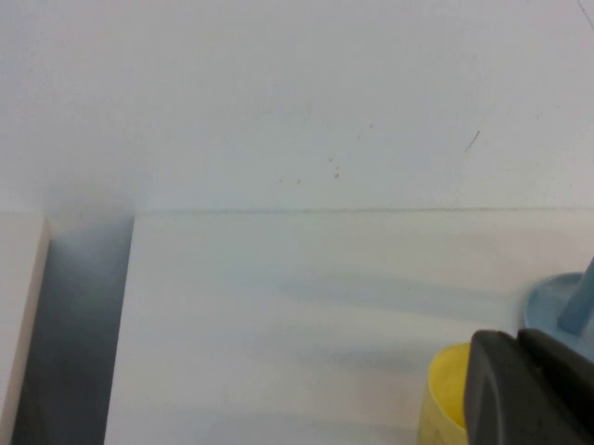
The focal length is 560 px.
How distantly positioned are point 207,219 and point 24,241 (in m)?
0.193

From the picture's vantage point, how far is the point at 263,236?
623 millimetres

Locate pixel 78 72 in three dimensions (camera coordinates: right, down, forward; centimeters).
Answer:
(-20.7, -15.2, 54.4)

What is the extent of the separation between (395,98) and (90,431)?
66.6cm

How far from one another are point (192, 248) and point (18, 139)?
20.9cm

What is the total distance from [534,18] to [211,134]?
0.344m

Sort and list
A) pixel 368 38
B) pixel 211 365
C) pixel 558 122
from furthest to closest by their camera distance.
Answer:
pixel 558 122, pixel 368 38, pixel 211 365

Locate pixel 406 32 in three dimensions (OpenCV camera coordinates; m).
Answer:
(0.111, -0.194, 0.554)

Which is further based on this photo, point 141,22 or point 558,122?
point 558,122

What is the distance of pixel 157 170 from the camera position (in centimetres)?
61.5

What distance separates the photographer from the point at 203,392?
1.468 ft

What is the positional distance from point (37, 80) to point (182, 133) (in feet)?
0.473

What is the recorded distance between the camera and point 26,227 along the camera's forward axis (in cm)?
61.8

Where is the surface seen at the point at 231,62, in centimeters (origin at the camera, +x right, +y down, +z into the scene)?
(-6.1, -16.5, 55.3)

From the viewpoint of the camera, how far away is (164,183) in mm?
625

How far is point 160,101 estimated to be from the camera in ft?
1.869

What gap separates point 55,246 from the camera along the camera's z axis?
0.660 meters

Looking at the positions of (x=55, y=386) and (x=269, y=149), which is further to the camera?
(x=55, y=386)

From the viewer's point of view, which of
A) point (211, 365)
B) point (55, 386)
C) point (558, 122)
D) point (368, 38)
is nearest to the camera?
point (211, 365)

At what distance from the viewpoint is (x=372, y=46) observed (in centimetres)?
55.9

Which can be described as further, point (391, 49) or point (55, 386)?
point (55, 386)

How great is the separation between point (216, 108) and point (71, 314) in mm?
343

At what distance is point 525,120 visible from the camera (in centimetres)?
62.7
